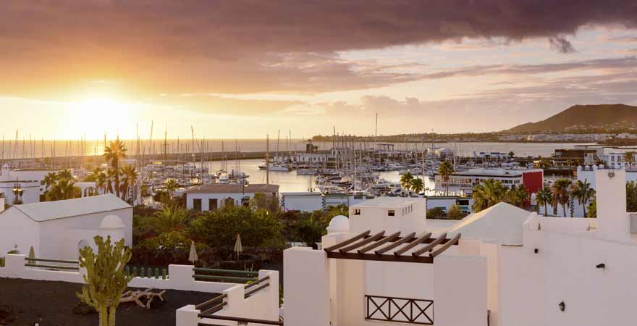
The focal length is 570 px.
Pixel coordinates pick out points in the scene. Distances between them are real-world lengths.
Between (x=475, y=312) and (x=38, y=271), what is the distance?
58.2ft

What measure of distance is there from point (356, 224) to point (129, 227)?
46.1 feet

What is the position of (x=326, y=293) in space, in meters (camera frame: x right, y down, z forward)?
(0.13, 2.24, 9.75)

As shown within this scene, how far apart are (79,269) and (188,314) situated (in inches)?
445

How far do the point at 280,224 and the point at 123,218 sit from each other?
30.2 feet

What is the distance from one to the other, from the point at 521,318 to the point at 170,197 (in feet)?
151

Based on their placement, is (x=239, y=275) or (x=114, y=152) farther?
(x=114, y=152)

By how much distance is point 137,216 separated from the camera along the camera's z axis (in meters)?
39.0

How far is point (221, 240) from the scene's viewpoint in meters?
30.0

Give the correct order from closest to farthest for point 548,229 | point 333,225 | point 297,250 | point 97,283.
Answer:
1. point 297,250
2. point 97,283
3. point 548,229
4. point 333,225

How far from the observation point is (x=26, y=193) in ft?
185

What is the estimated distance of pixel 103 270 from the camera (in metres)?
13.7

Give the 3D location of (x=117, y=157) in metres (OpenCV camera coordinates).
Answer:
(-19.42, -0.52, 54.66)

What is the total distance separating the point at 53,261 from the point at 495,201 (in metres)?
33.7

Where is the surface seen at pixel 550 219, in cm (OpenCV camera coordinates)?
(927, 224, 2259)

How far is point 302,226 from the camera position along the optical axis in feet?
118

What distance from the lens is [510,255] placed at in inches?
843

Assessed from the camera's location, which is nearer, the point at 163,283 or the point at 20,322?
the point at 20,322

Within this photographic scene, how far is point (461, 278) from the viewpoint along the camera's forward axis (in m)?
8.89

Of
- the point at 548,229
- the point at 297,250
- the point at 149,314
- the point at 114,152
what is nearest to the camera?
the point at 297,250

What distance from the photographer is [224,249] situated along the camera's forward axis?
29.1 m

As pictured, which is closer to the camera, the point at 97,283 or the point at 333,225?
the point at 97,283

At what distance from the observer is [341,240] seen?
1193 centimetres
